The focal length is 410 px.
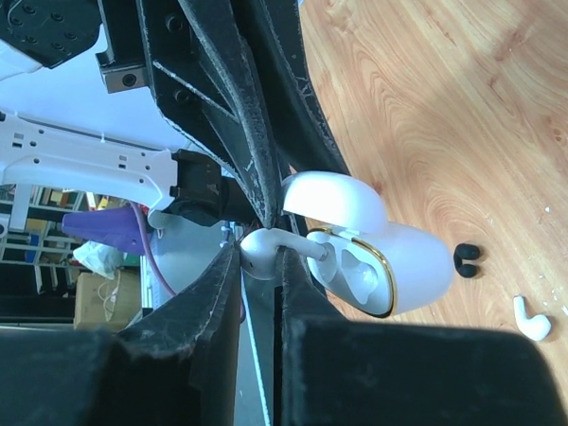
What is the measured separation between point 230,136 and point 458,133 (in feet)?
0.895

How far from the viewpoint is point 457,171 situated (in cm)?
35.3

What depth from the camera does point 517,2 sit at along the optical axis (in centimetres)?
33.1

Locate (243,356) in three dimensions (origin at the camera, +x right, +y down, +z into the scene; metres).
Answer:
(-0.058, 0.204, 0.579)

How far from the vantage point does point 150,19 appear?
14.0 centimetres

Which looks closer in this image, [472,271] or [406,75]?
[472,271]

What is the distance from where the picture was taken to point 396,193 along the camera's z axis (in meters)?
0.403

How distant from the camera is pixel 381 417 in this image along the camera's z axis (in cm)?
3.0

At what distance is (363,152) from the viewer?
0.448 metres

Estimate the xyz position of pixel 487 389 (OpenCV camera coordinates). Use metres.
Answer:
(0.015, 0.013, 0.031)

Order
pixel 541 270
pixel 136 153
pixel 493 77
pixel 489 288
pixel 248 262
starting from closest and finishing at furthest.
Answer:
pixel 248 262 < pixel 541 270 < pixel 489 288 < pixel 493 77 < pixel 136 153

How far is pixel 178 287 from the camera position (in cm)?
82.4

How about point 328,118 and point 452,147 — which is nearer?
point 452,147

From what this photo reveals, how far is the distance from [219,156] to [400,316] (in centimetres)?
29.4

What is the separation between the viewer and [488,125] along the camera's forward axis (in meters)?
0.336

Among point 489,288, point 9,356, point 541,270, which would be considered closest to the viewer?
point 9,356

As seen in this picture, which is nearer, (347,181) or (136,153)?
(347,181)

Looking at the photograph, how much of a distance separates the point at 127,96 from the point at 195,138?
0.689 metres

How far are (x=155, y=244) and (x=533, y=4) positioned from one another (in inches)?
34.31

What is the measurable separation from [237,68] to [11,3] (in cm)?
17.4

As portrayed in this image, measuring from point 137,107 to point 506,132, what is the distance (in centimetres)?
67.5

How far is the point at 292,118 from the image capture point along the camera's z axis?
131 mm

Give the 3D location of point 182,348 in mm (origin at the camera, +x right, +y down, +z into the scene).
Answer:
(-15, 20, 61)
